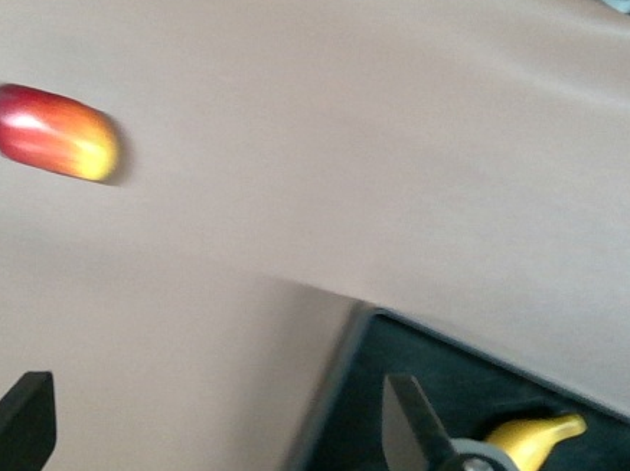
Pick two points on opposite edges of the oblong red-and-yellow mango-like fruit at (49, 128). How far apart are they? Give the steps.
Physical span ~ 6.1 cm
Endpoints: (39, 168), (59, 96)
Span in the image = sqrt((59 - 39)**2 + (168 - 96)**2) = 75 px
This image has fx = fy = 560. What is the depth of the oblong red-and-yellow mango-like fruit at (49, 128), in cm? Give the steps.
Depth = focal length * physical span / span in the image = 560 * 6.1 / 75 = 45.5 cm
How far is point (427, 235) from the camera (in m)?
0.479
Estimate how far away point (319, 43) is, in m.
0.489
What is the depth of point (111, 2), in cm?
50.0
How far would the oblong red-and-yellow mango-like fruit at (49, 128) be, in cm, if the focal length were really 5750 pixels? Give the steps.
Depth = focal length * physical span / span in the image = 5750 * 6.1 / 75 = 467.7 cm
